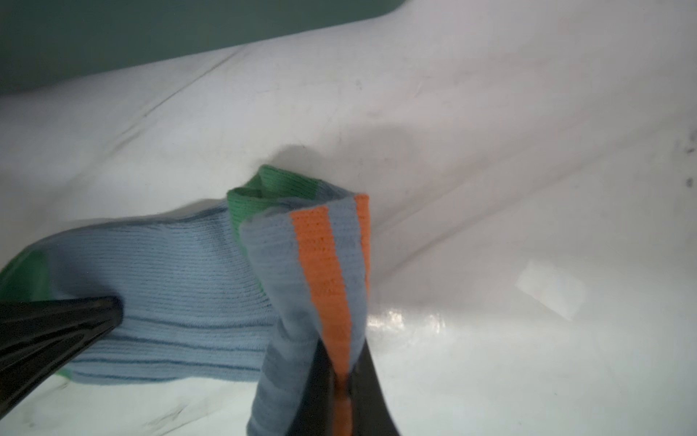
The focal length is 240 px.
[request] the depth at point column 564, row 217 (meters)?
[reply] 0.113 m.
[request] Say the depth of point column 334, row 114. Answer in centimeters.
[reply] 11.7 cm.
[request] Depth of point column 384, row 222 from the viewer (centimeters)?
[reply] 12.1 cm.
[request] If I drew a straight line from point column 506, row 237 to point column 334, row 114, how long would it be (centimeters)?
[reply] 9.9 cm.
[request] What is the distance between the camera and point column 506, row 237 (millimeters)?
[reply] 117 mm.
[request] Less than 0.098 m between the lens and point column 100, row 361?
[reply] No.
